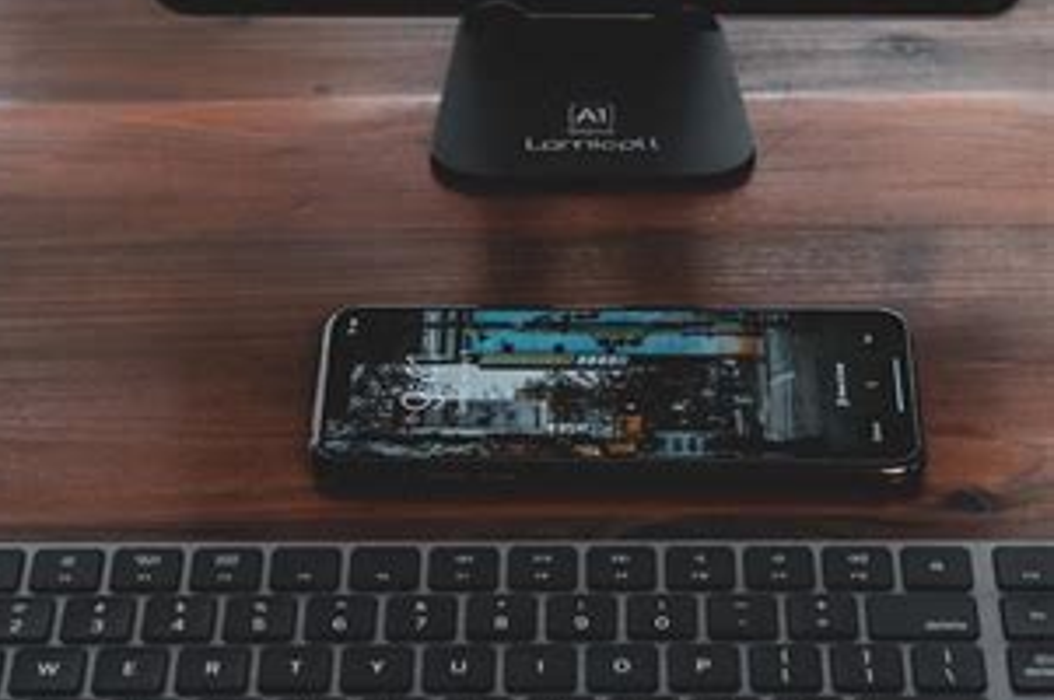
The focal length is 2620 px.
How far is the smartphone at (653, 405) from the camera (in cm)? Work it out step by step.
Edge pixels: (314, 393), (919, 393)
Physical span across the line of sight ≈ 23.9 cm
Span in pixels = 919 - 314 = 605 px
Depth = focal length · physical span / span in pixels = 2620 · 23.9 / 605 = 103.5 cm
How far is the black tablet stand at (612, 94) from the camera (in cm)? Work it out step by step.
Edge pixels: (432, 126), (752, 128)
Physical span across the line of sight ≈ 14.8 cm
Span in pixels = √((752 - 432)² + (128 - 126)²) = 320 px
Depth = focal length · physical span / span in pixels = 2620 · 14.8 / 320 = 121.2 cm
